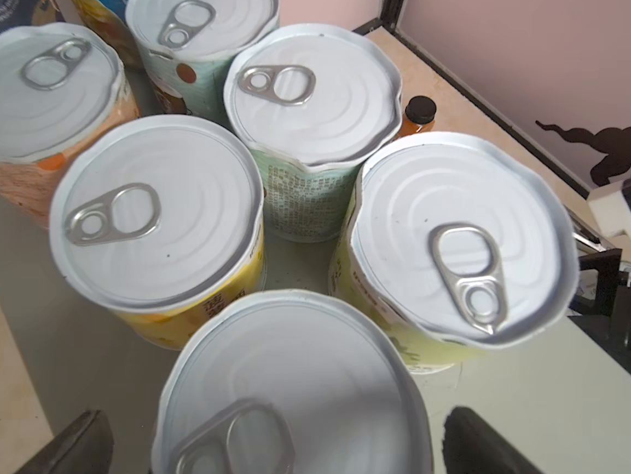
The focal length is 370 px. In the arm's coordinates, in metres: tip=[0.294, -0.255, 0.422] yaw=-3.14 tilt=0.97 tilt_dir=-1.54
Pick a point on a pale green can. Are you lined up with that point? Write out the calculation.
Pale green can: at (309, 92)
Where the gripper would land if lowered straight down: (269, 435)
Gap right in the image ≈ 0.017 m
Gap up in the image ≈ 0.116 m
Image right, in the arm's axes = (cos(yaw), sin(yaw)) = (cos(-3.14), sin(-3.14)) = (-1.000, -0.002)
Image up, in the arm's axes = (-sin(yaw), cos(yaw)) = (0.002, -1.000)
Move = gap right * image right + gap up * image up = 0.017 * (-1.000, -0.002) + 0.116 * (0.002, -1.000) = (-0.017, -0.116) m
Target = tip + move = (0.294, -0.255) + (-0.017, -0.116) = (0.277, -0.371) m
Length of the move = sqrt((-0.017)^2 + (-0.116)^2) = 0.117 m
Lined up (within 0.02 m)? 0.117 >= 0.02, so no
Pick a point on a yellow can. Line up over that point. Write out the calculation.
Yellow can: at (156, 217)
Where the gripper would land if lowered straight down: (269, 435)
Gap right in the image ≈ -0.039 m
Gap up in the image ≈ 0.063 m
Image right, in the arm's axes = (cos(yaw), sin(yaw)) = (cos(-3.14), sin(-3.14)) = (-1.000, -0.002)
Image up, in the arm's axes = (-sin(yaw), cos(yaw)) = (0.002, -1.000)
Move = gap right * image right + gap up * image up = -0.039 * (-1.000, -0.002) + 0.063 * (0.002, -1.000) = (0.039, -0.063) m
Target = tip + move = (0.294, -0.255) + (0.039, -0.063) = (0.333, -0.318) m
Length of the move = sqrt(0.039^2 + (-0.063)^2) = 0.074 m
Lined up to begin with (within 0.02 m)? 0.074 >= 0.02, so no
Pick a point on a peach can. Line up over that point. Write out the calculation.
Peach can: at (26, 98)
Where the gripper would land if lowered straight down: (269, 435)
Gap right in the image ≈ -0.101 m
Gap up in the image ≈ 0.117 m
Image right, in the arm's axes = (cos(yaw), sin(yaw)) = (cos(-3.14), sin(-3.14)) = (-1.000, -0.002)
Image up, in the arm's axes = (-sin(yaw), cos(yaw)) = (0.002, -1.000)
Move = gap right * image right + gap up * image up = -0.101 * (-1.000, -0.002) + 0.117 * (0.002, -1.000) = (0.101, -0.117) m
Target = tip + move = (0.294, -0.255) + (0.101, -0.117) = (0.395, -0.372) m
Length of the move = sqrt(0.101^2 + (-0.117)^2) = 0.155 m
Lined up to begin with (within 0.02 m)? 0.155 >= 0.02, so no
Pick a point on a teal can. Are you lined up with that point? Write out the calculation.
Teal can: at (201, 1)
Where the gripper would land if lowered straight down: (269, 435)
Gap right in the image ≈ -0.032 m
Gap up in the image ≈ 0.174 m
Image right, in the arm's axes = (cos(yaw), sin(yaw)) = (cos(-3.14), sin(-3.14)) = (-1.000, -0.002)
Image up, in the arm's axes = (-sin(yaw), cos(yaw)) = (0.002, -1.000)
Move = gap right * image right + gap up * image up = -0.032 * (-1.000, -0.002) + 0.174 * (0.002, -1.000) = (0.032, -0.174) m
Target = tip + move = (0.294, -0.255) + (0.032, -0.174) = (0.326, -0.429) m
Length of the move = sqrt(0.032^2 + (-0.174)^2) = 0.177 m
Lined up (within 0.02 m)? 0.177 >= 0.02, so no
